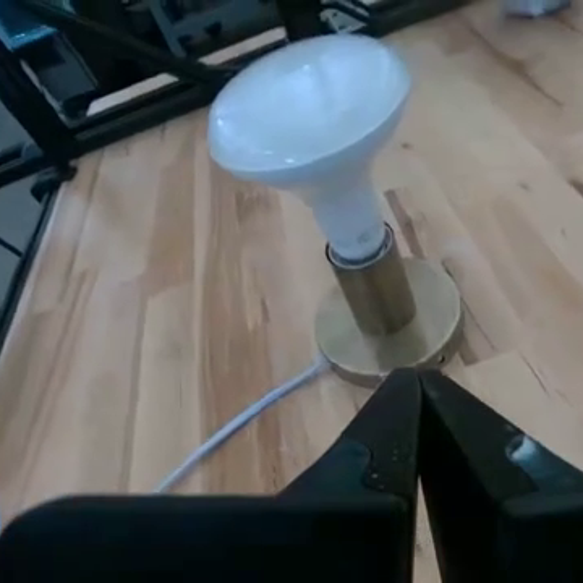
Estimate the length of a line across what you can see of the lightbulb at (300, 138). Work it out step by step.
Real size ≈ 6.8 cm
Endpoints: (209, 124), (374, 151)
Size in pixels = √((374 − 209)² + (151 − 124)²) = 167 px
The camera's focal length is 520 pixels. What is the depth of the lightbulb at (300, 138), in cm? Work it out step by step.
Depth = focal length × real size / size in pixels = 520 × 6.8 / 167 = 21.2 cm
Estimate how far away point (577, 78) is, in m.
0.45
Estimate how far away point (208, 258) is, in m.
0.43
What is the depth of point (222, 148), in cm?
20.5
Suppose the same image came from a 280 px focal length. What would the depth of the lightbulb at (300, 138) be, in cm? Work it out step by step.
Depth = focal length × real size / size in pixels = 280 × 6.8 / 167 = 11.4 cm
